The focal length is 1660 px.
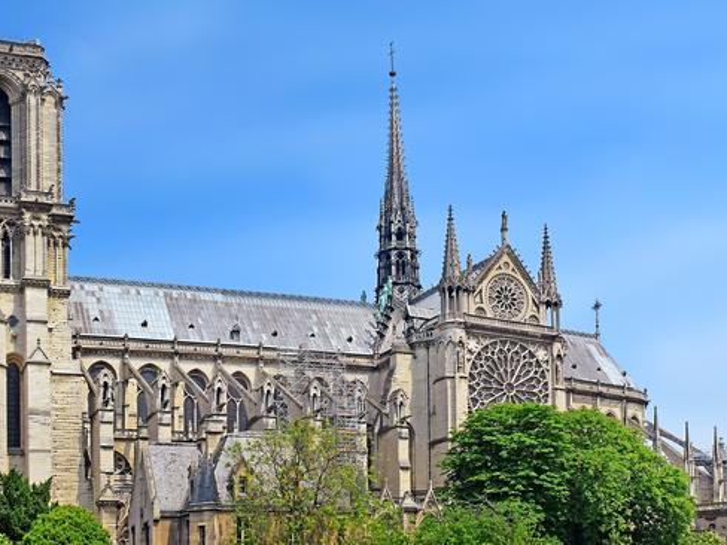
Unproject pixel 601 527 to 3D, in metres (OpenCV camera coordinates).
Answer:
(11.01, 11.84, 77.16)

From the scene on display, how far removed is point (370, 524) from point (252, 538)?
14.5 feet

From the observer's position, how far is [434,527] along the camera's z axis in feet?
231

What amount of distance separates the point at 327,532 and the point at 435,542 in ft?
26.3

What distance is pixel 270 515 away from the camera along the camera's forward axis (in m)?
61.5

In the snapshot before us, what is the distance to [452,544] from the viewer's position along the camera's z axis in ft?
220

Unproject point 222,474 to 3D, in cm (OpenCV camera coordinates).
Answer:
(-596, 856, 7011)

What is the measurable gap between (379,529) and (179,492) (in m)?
13.1

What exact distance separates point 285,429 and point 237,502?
11.5 feet

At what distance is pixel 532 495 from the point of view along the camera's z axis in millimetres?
77258

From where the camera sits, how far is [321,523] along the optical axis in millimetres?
60293

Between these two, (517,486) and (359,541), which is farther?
(517,486)

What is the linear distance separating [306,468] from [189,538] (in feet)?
33.0

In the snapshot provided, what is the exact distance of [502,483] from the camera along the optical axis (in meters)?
78.5

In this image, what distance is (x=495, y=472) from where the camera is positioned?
258ft

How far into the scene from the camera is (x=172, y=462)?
240ft

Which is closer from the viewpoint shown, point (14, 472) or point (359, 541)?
point (359, 541)

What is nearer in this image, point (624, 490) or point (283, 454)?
point (283, 454)

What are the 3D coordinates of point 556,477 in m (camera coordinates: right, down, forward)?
(8.94, 9.50, 77.16)

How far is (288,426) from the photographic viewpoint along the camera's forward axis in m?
63.4

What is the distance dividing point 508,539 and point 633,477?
14.0m
